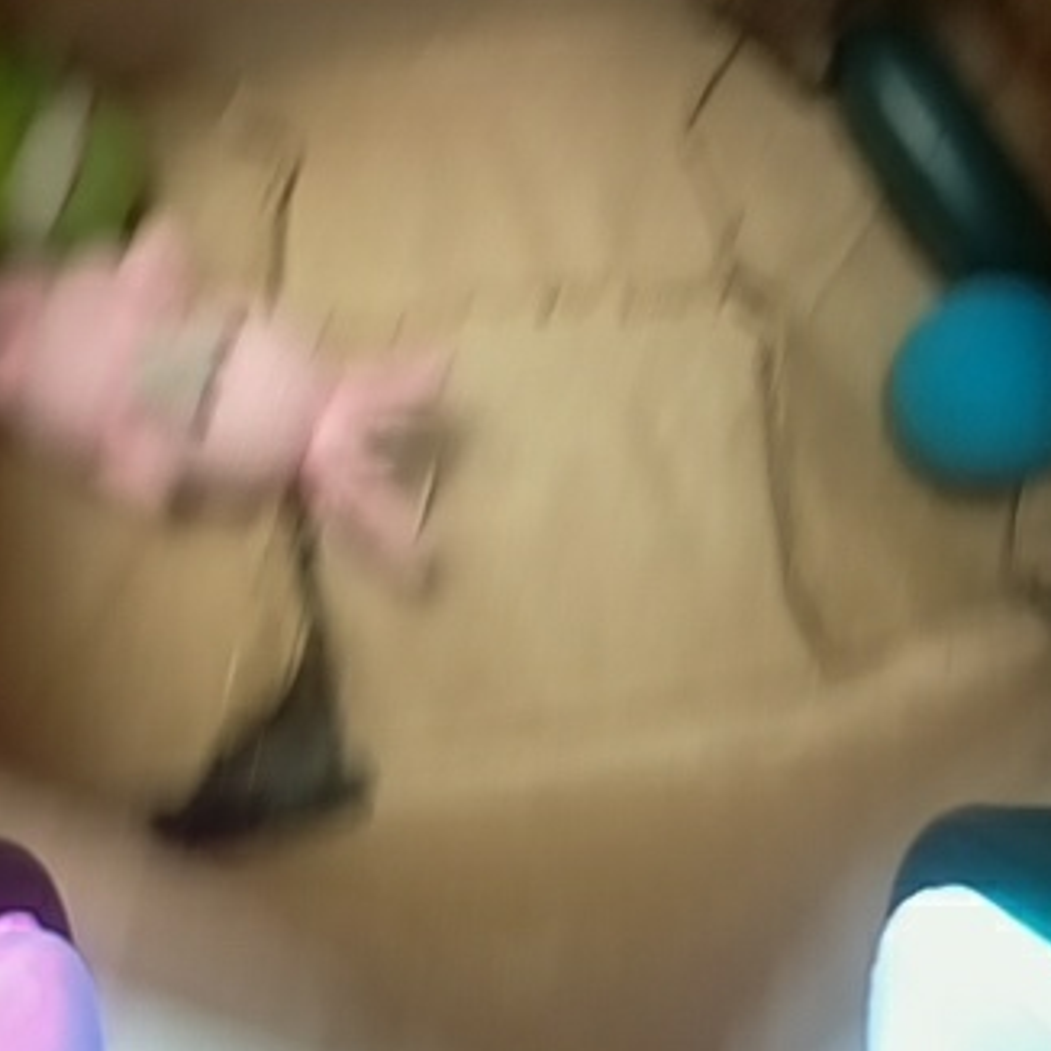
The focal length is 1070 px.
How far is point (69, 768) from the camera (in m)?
0.233
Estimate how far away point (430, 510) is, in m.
0.237
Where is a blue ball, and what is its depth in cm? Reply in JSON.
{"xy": [991, 378], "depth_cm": 21.1}
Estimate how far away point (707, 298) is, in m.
0.241
